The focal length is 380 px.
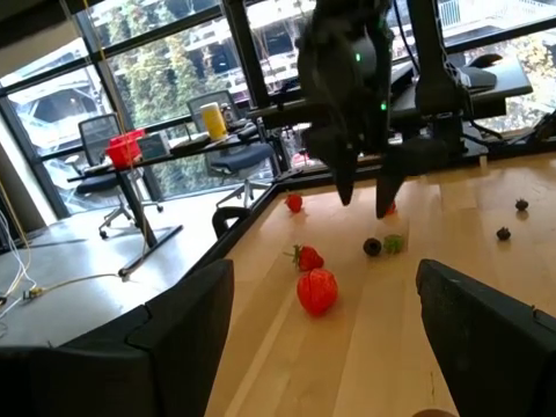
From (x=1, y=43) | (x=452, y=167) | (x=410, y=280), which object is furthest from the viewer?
(x=1, y=43)

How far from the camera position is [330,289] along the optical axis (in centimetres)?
40.3

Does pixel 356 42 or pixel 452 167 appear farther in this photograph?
pixel 452 167

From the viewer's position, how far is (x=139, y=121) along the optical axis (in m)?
3.638

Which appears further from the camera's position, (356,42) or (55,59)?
(55,59)

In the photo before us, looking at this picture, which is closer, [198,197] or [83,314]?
[83,314]

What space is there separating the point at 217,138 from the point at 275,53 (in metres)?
1.315

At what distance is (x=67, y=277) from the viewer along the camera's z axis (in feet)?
9.192

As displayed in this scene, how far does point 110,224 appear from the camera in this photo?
3.664 meters

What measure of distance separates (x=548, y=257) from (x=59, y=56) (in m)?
4.267

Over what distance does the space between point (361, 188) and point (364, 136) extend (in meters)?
0.325

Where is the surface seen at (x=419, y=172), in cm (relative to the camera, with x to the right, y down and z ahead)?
(15.3, -3.9, 39.8)

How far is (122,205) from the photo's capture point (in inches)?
137.13

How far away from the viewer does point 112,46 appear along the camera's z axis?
135.62 inches

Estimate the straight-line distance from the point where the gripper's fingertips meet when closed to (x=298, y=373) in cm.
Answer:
25.9

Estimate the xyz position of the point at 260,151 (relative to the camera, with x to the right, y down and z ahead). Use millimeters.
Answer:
(-135, -440, 2898)

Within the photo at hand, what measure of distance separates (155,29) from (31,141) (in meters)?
1.923

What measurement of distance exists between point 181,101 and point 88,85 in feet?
3.223

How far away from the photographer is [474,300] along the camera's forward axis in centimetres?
7.6

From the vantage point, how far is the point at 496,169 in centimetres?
63.1

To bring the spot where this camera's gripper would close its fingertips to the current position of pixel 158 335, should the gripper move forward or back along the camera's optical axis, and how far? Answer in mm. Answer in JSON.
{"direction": "back", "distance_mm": 45}

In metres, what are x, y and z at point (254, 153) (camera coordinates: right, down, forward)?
(-0.179, -0.423, 2.907)

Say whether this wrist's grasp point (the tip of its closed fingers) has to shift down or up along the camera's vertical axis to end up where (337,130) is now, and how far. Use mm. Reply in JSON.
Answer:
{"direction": "up", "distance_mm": 104}

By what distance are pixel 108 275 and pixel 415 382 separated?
8.936 feet

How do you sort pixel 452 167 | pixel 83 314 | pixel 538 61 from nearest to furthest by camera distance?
pixel 452 167 < pixel 83 314 < pixel 538 61

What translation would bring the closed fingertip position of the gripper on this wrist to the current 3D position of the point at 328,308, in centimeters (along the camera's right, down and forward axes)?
(4.1, 9.0, 30.0)

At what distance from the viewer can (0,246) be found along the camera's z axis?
150.54 inches
